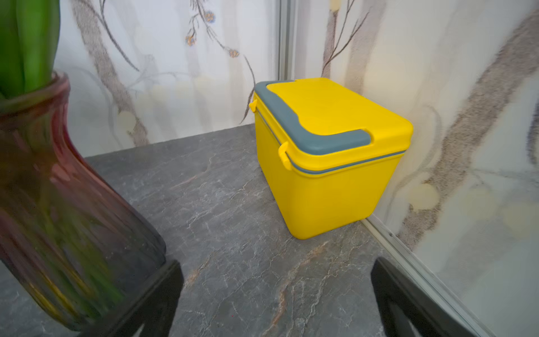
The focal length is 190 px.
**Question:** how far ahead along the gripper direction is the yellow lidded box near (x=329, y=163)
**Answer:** 0.116 meters

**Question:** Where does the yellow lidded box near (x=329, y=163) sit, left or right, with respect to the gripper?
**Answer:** Right

